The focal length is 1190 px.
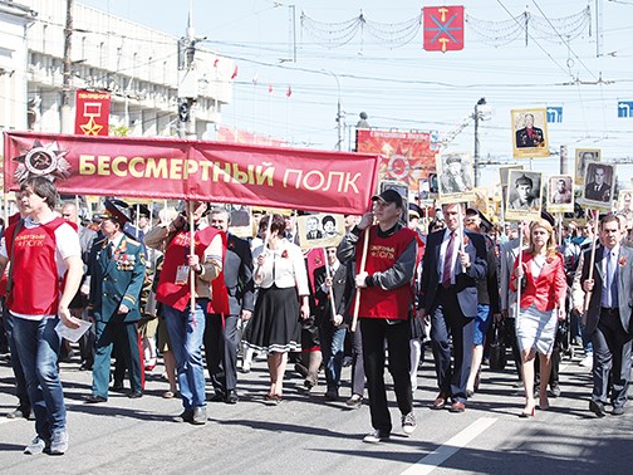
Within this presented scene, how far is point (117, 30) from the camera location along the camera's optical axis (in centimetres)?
7875

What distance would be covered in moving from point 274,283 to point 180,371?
2.31 metres

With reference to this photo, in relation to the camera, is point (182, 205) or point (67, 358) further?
point (67, 358)

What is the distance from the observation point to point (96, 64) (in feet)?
252

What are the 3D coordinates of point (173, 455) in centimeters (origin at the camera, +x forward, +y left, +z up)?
(929, 111, -169)

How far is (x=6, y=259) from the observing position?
965cm

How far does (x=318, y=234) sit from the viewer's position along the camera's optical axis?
13.2 m

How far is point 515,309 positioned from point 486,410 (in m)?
1.09

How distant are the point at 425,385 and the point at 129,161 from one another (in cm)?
550

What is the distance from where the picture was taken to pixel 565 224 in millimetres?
22171

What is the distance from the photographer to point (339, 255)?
1045cm

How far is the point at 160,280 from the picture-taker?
1125cm

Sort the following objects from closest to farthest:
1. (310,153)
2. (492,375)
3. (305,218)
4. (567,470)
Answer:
(567,470) < (310,153) < (305,218) < (492,375)

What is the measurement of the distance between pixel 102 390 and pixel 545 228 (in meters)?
4.86

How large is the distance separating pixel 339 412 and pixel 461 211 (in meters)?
2.57

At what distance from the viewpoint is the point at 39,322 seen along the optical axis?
30.0 feet

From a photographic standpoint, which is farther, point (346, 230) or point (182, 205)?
point (346, 230)

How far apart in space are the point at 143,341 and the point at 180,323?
4.77 meters

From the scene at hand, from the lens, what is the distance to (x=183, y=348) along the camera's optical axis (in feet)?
36.0

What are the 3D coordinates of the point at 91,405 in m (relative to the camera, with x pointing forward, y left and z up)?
(12.13, 2.28, -1.70)

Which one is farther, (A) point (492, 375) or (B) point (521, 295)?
(A) point (492, 375)

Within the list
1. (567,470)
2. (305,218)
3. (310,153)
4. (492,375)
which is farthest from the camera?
(492,375)

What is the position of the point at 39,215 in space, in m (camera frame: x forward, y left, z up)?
(9.17, 2.12, 0.17)
